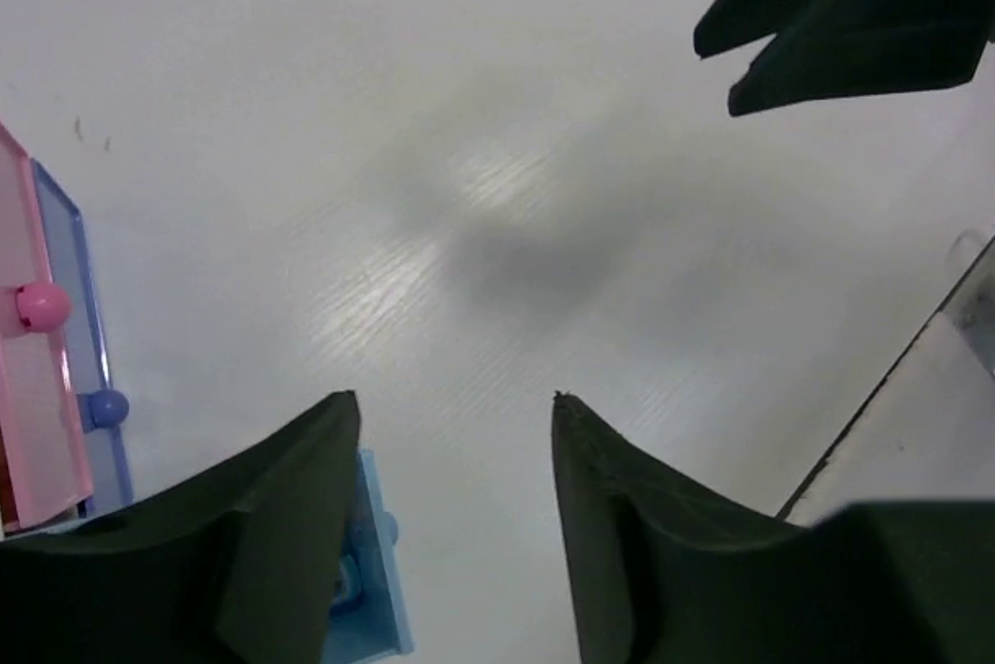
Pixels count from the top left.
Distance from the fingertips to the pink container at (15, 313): 17 cm.
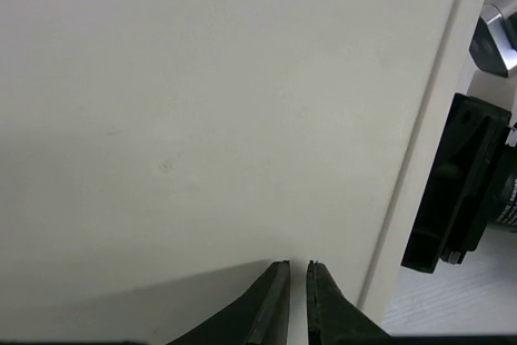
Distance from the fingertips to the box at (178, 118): 6 cm.
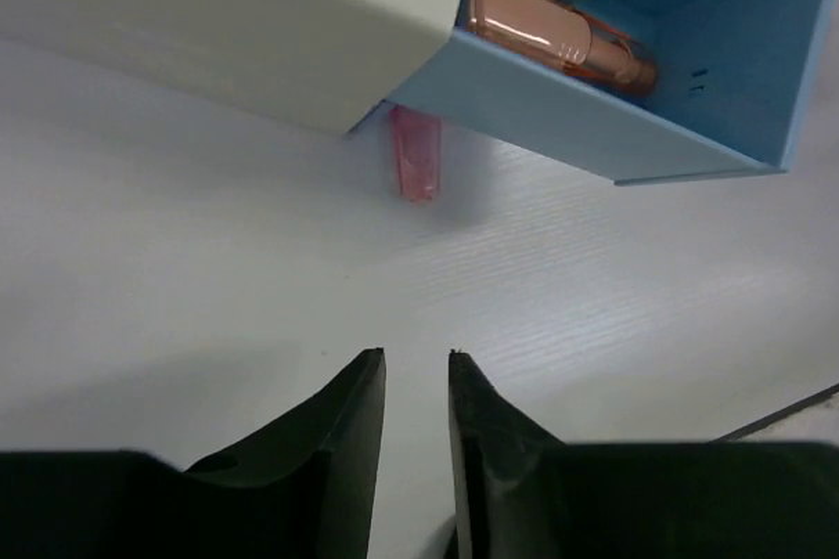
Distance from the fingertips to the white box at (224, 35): 11 cm.
